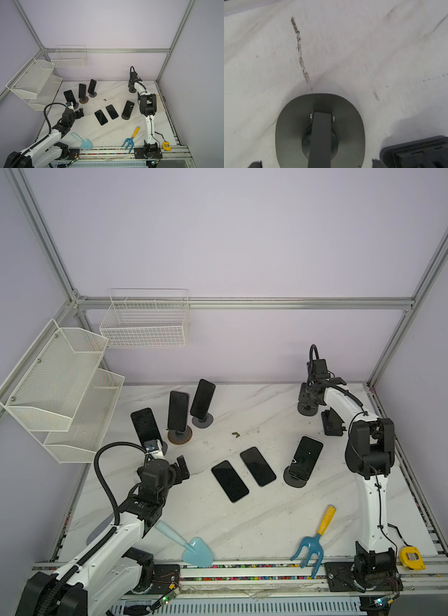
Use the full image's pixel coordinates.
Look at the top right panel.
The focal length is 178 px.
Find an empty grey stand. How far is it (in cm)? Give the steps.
Position in the image: (292, 134)
Endpoints: (275, 138), (365, 142)
Size in pixels = √((365 − 275)² + (142 − 138)²) = 90 px
True size ≈ 8.4 cm
Depth = focal length × true size ÷ size in pixels = 178 × 8.4 ÷ 90 = 16.6 cm
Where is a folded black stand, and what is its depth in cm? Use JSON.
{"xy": [428, 167], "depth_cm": 13.7}
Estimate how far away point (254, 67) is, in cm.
18.8
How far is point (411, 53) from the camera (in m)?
0.188
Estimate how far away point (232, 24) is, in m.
0.197
